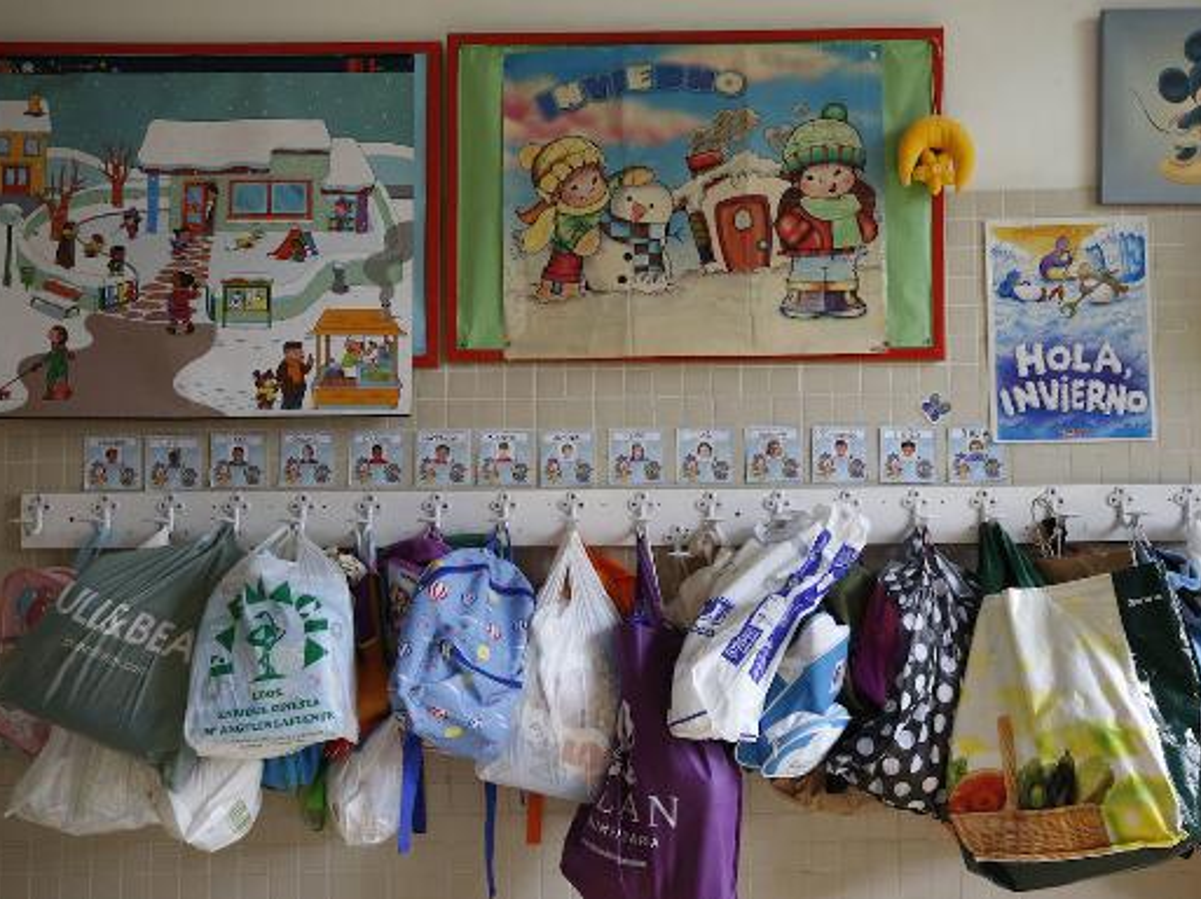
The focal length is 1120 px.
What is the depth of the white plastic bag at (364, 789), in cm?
186.2
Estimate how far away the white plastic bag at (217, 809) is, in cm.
180.8
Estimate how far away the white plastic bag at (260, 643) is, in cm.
173.6
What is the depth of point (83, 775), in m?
1.838
